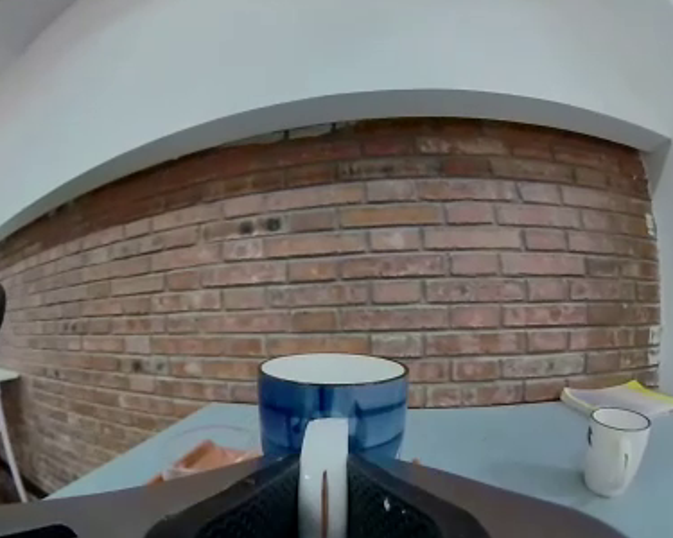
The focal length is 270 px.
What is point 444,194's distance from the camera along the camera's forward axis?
1.966 ft

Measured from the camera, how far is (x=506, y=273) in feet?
1.82

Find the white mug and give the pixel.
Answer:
(612,449)

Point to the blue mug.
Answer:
(332, 395)

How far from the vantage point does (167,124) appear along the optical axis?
0.58 meters

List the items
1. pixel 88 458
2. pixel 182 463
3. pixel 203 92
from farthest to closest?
pixel 88 458 → pixel 203 92 → pixel 182 463

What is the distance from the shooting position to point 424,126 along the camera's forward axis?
62.8cm

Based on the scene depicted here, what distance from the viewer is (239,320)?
2.025 feet

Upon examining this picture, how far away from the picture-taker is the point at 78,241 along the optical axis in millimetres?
743

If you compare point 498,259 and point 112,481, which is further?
point 498,259

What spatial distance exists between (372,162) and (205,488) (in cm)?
66.4

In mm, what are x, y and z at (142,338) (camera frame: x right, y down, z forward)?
(-551, 176, 649)

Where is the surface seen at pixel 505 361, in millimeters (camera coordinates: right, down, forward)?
(377, 190, 525)

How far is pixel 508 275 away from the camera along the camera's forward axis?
0.56 meters

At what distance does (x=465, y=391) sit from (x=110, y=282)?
102.8cm

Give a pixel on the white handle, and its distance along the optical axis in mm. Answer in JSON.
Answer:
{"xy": [322, 483], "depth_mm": 79}

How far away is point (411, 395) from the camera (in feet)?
1.77

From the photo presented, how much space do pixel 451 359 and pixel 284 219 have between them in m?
0.49

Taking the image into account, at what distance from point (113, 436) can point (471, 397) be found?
3.532 feet

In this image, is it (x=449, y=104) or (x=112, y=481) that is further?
(x=449, y=104)
